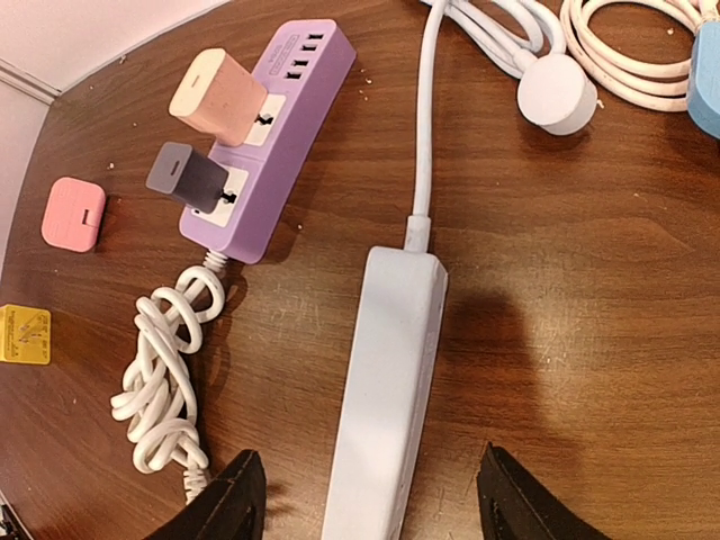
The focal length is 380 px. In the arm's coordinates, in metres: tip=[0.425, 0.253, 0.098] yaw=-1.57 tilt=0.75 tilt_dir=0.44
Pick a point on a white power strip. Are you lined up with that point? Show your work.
White power strip: at (406, 281)
Spot straight below the gripper: (419, 437)
Error right in the picture ≈ 0.000 m
Error up in the picture ≈ 0.060 m
Picture right, in the arm's axes = (cos(yaw), sin(yaw)) = (cos(-1.57), sin(-1.57)) = (0.001, -1.000)
Picture up, in the arm's axes = (-sin(yaw), cos(yaw)) = (1.000, 0.001)
Move = error right × picture right + error up × picture up = 0.000 × (0.001, -1.000) + 0.060 × (1.000, 0.001) = (0.060, 0.000) m
New position = tip + move = (0.425, 0.253) + (0.060, 0.000) = (0.485, 0.253) m
Length of the move = √(0.060² + 0.000²) = 0.060 m
Lined up (within 0.02 m)? 0.060 ≥ 0.02, so no
